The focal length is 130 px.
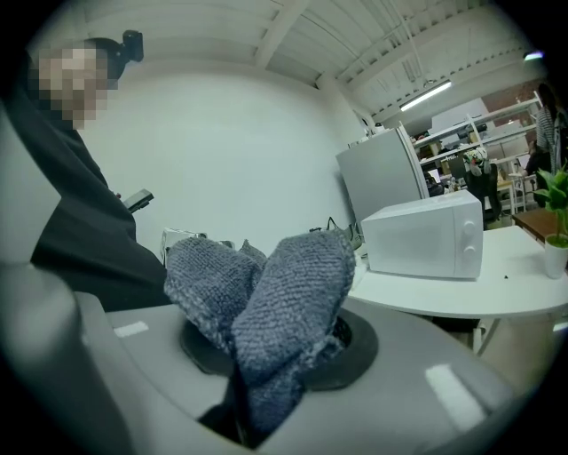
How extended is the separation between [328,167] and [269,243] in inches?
32.84

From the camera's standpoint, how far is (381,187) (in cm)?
77.9

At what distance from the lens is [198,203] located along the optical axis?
0.576 meters

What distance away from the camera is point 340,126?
1335 mm

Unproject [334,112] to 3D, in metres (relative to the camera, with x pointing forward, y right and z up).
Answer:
(1.321, 0.627, 1.401)

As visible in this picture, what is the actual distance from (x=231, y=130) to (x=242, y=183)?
1.225 feet

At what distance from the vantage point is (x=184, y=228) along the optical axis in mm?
532

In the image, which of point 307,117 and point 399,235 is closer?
point 399,235

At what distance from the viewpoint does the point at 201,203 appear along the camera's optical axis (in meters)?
0.582

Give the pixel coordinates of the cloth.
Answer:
(293, 276)

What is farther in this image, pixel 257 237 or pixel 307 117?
pixel 307 117

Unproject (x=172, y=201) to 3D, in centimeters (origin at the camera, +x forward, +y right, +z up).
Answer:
(51.6, -51.7, 11.1)

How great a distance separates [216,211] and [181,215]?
0.169 m

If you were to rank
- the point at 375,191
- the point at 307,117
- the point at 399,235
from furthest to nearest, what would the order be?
the point at 307,117 → the point at 375,191 → the point at 399,235

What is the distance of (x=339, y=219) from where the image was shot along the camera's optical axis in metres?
1.034

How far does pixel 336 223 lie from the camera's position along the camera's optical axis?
1.008 meters

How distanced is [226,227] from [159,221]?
0.320 metres

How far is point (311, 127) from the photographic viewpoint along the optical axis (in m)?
1.063
